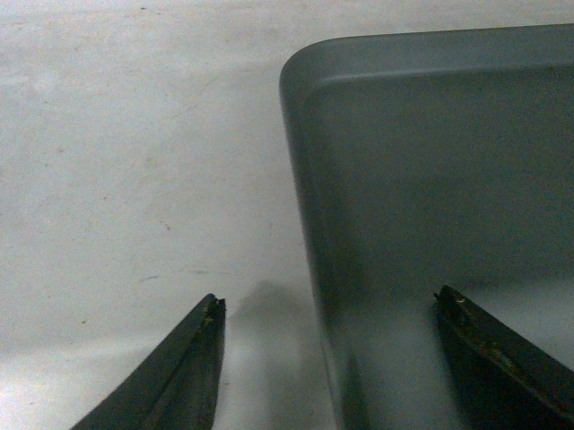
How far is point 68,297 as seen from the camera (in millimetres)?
110

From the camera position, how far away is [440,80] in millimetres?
172

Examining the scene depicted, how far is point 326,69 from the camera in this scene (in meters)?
0.165

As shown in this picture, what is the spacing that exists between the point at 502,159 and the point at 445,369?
9.1cm

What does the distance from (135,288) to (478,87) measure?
17.1cm

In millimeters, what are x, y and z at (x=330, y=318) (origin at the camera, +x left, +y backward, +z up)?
(-10, -96, -26)

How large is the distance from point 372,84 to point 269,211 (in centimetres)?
8.6

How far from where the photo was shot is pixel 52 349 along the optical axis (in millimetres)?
101

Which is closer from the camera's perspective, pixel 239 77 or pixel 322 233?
pixel 322 233

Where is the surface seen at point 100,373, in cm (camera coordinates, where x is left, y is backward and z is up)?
(5.3, -9.8, -4.2)

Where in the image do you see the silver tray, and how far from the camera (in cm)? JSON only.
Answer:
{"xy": [430, 179], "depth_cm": 13.6}

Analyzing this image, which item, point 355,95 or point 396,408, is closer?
point 396,408

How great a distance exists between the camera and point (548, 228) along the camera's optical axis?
0.403 ft

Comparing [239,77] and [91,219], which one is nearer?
[91,219]

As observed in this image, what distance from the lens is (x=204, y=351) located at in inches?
3.17

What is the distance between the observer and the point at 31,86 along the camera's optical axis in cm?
17.2

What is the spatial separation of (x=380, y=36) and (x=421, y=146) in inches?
2.29

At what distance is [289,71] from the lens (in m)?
0.152
